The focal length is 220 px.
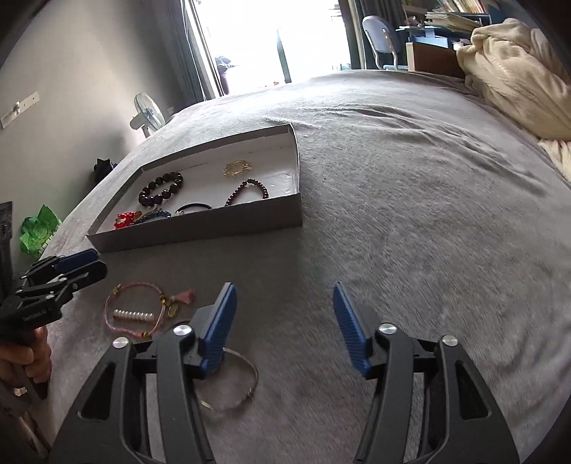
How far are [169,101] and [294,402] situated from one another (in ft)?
8.776

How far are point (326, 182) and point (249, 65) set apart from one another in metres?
2.895

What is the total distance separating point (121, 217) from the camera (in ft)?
0.823

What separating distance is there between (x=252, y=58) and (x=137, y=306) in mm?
2981

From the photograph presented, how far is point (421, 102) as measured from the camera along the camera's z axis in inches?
17.40

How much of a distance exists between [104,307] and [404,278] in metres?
0.282

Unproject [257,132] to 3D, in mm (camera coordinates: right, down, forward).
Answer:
(-39, -158, 314)

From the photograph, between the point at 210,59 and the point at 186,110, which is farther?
the point at 210,59

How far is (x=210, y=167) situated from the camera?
1.075ft

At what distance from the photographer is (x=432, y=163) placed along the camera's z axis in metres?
0.225

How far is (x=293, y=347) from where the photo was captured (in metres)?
0.123

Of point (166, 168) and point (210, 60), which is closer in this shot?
point (166, 168)

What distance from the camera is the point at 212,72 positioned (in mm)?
1990

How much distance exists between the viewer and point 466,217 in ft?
0.518

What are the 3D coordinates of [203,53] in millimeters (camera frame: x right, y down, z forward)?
(-896, -2043, 1729)

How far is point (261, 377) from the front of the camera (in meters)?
0.113

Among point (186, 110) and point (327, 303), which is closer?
point (327, 303)
